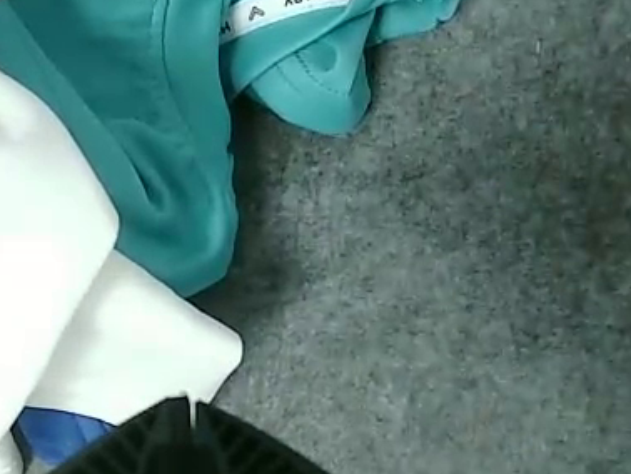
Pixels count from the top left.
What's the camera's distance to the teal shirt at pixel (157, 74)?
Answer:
22.5 centimeters
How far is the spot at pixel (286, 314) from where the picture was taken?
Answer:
25.8 centimeters
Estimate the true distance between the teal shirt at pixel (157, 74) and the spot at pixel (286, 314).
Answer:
9.0 centimeters
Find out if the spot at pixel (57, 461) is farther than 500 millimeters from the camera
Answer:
No
